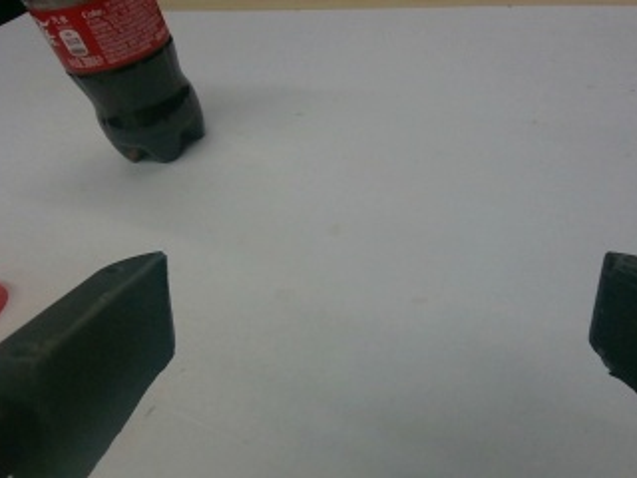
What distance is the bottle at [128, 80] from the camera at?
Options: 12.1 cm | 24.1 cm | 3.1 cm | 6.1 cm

24.1 cm

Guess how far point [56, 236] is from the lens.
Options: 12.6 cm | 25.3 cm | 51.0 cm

25.3 cm

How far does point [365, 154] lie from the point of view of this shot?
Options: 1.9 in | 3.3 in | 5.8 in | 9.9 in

9.9 in

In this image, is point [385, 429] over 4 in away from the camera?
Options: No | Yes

Yes

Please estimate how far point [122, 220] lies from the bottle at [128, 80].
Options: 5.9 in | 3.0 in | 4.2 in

3.0 in

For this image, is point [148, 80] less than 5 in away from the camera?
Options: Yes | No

No

